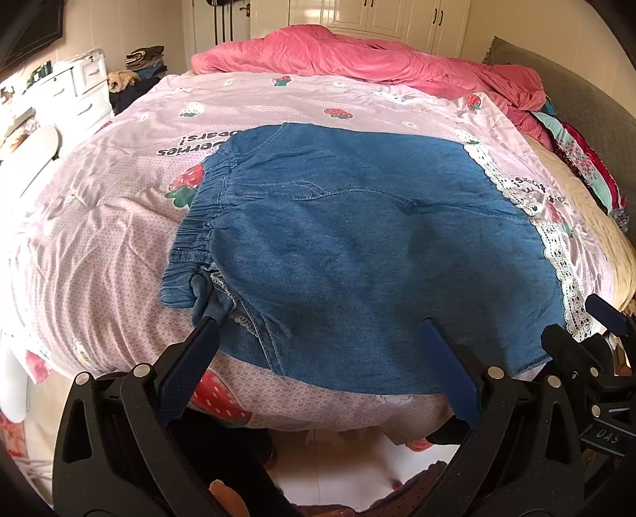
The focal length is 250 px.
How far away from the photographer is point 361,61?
64.9cm

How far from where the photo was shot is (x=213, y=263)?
0.168 metres

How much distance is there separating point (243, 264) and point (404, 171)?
252 millimetres

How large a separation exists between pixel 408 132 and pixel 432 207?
0.246 m

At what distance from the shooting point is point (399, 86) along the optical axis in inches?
22.88

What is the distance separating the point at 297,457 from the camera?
1.426 feet

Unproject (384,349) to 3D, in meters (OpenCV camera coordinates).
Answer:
(0.047, 0.067, 0.157)

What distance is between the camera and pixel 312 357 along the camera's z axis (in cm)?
14.9

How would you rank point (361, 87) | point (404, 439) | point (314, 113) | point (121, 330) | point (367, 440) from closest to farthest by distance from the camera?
1. point (121, 330)
2. point (404, 439)
3. point (314, 113)
4. point (367, 440)
5. point (361, 87)

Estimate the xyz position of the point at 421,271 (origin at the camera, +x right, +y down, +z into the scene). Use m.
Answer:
(0.087, 0.015, 0.192)

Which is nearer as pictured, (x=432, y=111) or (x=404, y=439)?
(x=404, y=439)

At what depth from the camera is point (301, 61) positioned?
2.074 ft

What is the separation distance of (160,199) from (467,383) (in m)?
0.302

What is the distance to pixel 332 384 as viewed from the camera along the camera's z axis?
0.147 meters

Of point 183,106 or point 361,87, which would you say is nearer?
point 183,106

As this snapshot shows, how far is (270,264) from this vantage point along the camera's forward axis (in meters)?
0.172

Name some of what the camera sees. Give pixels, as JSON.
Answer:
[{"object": "pink strawberry-print sheet", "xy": [99, 223]}]

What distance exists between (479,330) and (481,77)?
126.0 cm
